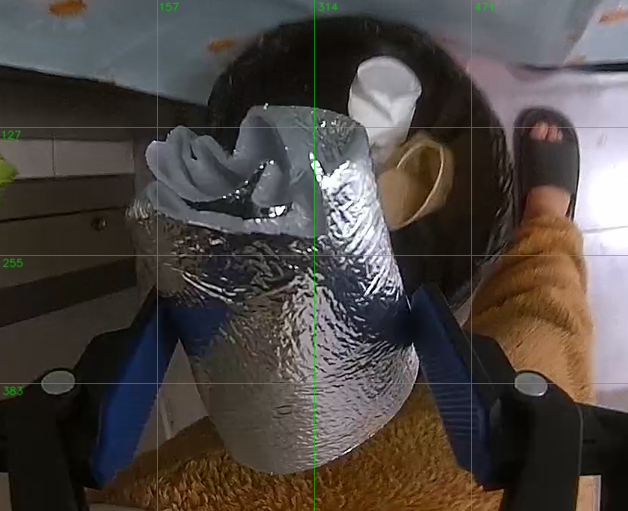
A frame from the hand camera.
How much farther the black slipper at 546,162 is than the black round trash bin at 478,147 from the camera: 385mm.
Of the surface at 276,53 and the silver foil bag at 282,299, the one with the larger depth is the surface at 276,53.
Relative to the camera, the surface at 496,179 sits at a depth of 305mm.
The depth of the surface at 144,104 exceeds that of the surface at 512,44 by 657mm.
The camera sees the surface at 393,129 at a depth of 360mm.
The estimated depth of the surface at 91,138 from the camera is 904mm.
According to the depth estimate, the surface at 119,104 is 946mm from the camera.
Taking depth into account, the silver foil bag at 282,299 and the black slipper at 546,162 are 763mm apart.
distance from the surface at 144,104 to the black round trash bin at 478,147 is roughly 876mm
